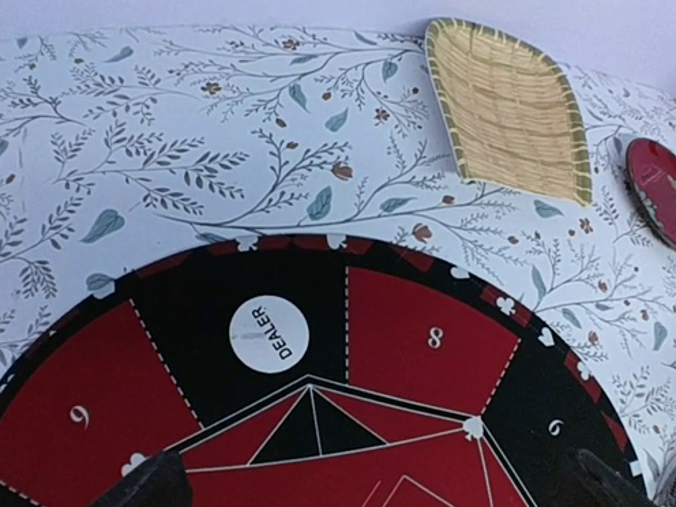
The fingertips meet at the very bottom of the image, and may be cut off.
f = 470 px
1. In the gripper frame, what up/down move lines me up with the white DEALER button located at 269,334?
down 7.2cm
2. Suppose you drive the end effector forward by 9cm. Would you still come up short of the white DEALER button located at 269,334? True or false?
true
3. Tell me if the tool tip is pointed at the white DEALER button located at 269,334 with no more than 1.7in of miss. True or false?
false
